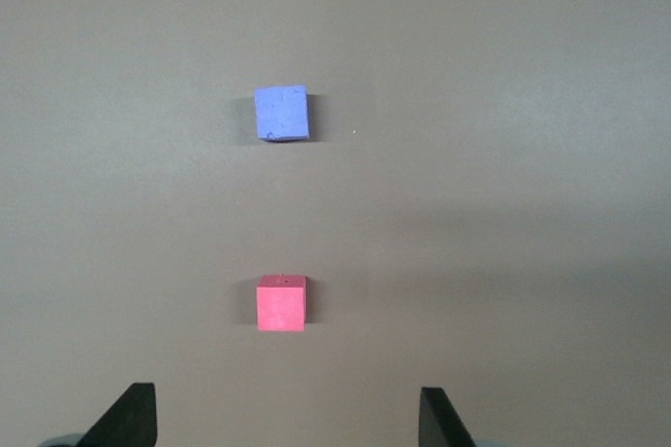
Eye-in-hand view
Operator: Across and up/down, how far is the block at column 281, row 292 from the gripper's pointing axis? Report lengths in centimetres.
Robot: left: 3.6 cm, down: 3.7 cm
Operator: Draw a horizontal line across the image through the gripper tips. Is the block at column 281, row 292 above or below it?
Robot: above
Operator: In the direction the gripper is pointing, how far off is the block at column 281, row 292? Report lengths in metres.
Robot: 0.406 m
